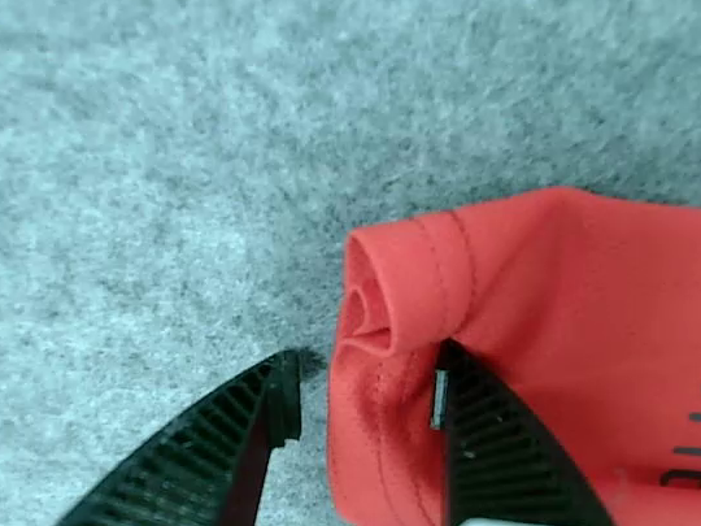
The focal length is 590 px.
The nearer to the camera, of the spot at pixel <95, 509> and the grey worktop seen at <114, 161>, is the spot at pixel <95, 509>.
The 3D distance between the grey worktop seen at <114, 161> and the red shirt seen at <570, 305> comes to 8.7 cm.
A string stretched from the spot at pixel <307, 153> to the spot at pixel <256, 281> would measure 2.7 cm.
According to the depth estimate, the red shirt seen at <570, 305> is 11.3 cm from the camera.
